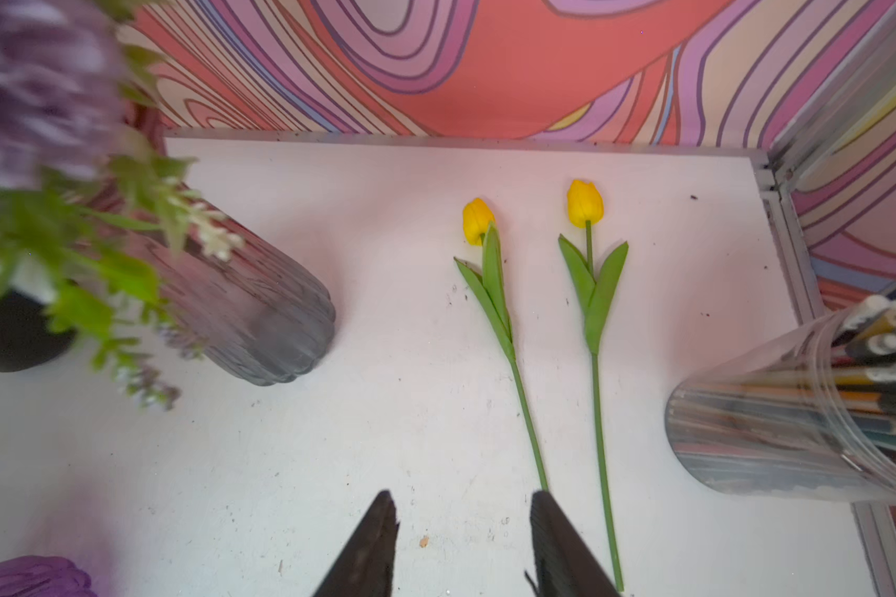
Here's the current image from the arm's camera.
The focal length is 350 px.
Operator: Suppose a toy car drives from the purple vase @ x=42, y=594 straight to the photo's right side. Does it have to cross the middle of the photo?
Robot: yes
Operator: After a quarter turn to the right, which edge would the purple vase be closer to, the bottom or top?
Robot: top
